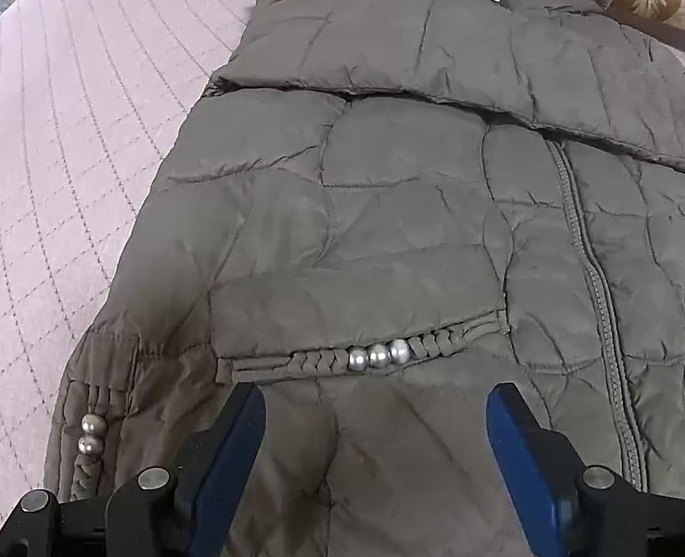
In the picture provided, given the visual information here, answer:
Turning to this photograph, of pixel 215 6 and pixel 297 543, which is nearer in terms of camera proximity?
pixel 297 543

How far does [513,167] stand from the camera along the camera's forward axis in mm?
253

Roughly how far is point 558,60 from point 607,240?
5.67 inches

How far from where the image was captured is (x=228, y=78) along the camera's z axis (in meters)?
0.273

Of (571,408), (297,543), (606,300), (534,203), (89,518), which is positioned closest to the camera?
(89,518)

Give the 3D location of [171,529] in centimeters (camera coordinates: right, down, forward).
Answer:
(-3.2, 4.5, 6.5)

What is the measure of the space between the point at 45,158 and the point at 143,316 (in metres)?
0.218

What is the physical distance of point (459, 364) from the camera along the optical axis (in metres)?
0.187

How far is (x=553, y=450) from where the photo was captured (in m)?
0.078

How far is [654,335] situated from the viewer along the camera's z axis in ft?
0.626

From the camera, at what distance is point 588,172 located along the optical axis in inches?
10.13

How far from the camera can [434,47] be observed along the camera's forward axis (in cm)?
26.7

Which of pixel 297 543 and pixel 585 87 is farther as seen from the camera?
pixel 585 87

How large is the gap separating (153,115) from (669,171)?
1.342 ft

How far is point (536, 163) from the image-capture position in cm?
25.8

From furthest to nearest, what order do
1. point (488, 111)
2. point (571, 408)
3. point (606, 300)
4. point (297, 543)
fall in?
point (488, 111) > point (606, 300) > point (571, 408) > point (297, 543)

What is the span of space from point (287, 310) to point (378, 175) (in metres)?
0.094

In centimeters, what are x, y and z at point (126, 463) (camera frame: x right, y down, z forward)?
(-9.1, 7.6, 15.5)

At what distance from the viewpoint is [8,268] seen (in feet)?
0.780

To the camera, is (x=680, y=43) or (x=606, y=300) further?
(x=680, y=43)

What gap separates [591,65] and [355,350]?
0.896 feet

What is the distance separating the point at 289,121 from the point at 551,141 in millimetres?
180

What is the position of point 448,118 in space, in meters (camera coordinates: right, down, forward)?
(0.068, -0.106, 0.269)
